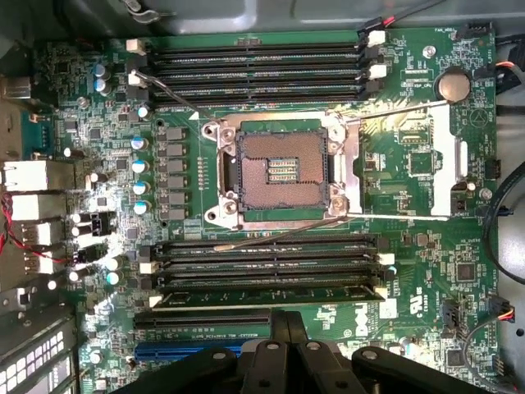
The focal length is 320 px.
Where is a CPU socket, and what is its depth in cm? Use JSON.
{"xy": [282, 171], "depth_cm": 21.3}
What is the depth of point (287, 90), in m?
0.211
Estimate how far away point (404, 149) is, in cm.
21.3
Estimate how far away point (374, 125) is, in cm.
21.2
